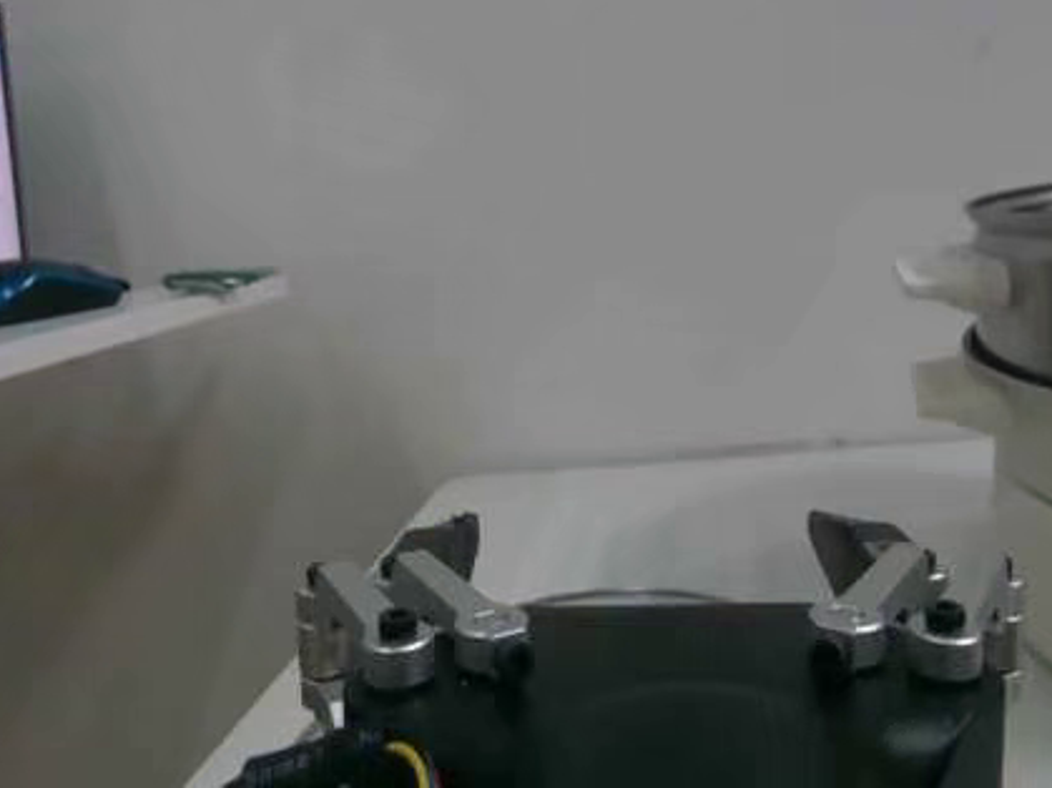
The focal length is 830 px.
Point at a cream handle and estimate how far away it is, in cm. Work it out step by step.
Location: (955, 277)
Opposite edges: (899, 260), (1011, 288)
Span in the image = sqrt((1011 - 899)^2 + (288 - 260)^2) = 115 px
Physical span: about 5.6 cm
Depth = focal length * physical span / span in the image = 830 * 5.6 / 115 = 40.4 cm
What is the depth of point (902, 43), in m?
0.655
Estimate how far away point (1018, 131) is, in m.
0.652
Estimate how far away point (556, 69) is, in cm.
70.7
